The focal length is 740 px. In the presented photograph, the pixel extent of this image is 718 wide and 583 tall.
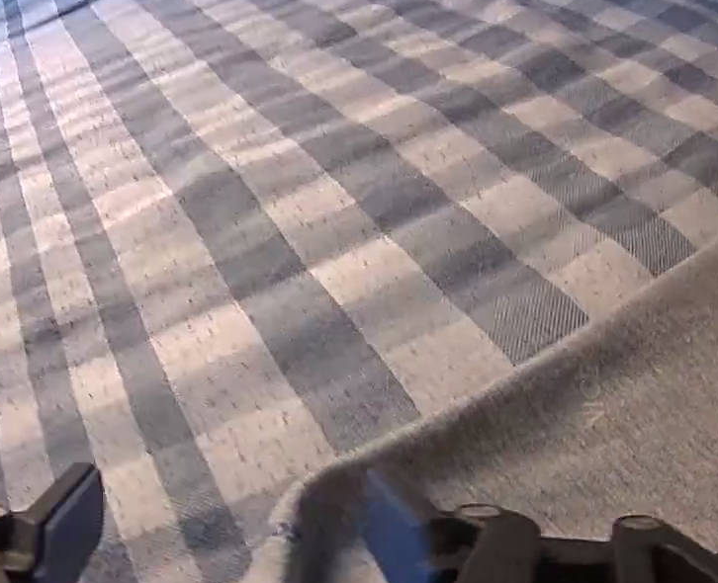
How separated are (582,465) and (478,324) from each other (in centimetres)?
6.1

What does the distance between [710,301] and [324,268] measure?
13.5 centimetres

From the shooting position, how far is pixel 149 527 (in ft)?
0.608

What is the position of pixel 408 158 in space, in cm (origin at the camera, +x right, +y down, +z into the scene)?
(2.2, -5.6, 30.7)

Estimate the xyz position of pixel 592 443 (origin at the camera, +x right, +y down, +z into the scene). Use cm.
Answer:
(6.5, 4.1, 19.2)

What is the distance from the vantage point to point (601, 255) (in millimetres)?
249

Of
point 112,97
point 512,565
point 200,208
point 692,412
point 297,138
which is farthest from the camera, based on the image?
point 112,97

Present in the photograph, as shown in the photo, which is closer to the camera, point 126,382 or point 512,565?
point 512,565

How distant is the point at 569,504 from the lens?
17.9cm

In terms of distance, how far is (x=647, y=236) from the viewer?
253 mm

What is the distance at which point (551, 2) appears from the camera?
429 millimetres

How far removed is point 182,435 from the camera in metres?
0.209

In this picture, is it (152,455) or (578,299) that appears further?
(578,299)

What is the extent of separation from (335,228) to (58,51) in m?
0.321

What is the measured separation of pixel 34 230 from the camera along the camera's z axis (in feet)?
0.991

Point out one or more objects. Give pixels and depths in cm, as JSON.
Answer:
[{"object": "blue checked bed sheet", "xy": [224, 161], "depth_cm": 32.3}]

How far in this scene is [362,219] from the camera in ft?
0.912

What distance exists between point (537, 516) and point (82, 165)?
0.271 m
